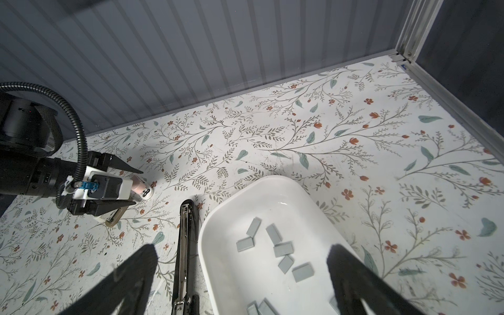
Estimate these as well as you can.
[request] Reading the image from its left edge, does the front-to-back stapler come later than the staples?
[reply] No.
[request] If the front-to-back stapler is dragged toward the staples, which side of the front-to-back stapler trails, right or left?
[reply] Left.
